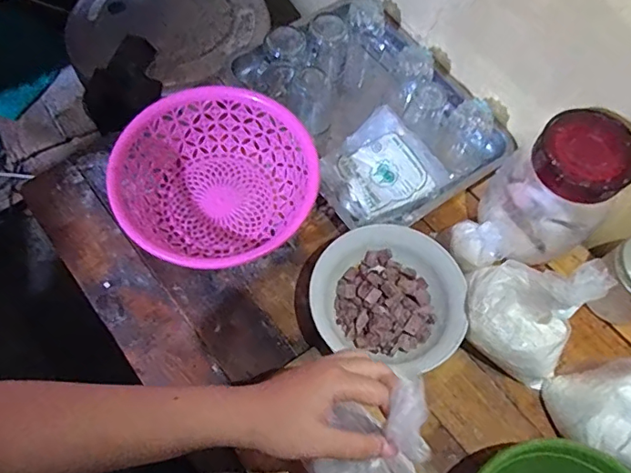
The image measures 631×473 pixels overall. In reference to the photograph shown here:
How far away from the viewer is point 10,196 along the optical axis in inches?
53.07

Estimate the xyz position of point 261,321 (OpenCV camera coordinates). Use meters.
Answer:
(-0.069, 0.108, 0.650)

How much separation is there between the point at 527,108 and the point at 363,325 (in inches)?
14.65

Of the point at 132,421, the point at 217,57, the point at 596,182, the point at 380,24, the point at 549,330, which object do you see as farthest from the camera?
the point at 217,57

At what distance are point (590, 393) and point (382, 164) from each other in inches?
14.70

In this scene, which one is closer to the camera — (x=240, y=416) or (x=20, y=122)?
(x=240, y=416)

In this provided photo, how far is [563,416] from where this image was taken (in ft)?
1.94

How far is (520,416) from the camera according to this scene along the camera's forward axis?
2.058 feet

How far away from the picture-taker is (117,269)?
2.172 ft

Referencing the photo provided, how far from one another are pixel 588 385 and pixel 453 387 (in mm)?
146

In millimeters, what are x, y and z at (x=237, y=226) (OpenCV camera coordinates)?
(-108, -13, 700)

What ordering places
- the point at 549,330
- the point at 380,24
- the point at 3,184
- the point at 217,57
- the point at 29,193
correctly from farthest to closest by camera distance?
1. the point at 3,184
2. the point at 217,57
3. the point at 380,24
4. the point at 29,193
5. the point at 549,330

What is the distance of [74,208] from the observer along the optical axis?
2.282ft

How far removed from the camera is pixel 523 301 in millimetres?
582

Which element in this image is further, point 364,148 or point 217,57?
point 217,57

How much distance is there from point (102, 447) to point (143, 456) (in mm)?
31

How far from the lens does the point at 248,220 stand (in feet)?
2.31

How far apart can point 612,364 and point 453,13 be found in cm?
49.8

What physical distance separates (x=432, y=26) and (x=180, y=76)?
424 millimetres

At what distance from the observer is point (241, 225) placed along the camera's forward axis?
0.70m

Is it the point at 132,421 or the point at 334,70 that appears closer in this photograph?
the point at 132,421

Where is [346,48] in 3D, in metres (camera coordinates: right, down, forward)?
(0.048, -0.290, 0.794)

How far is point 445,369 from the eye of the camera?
640 mm
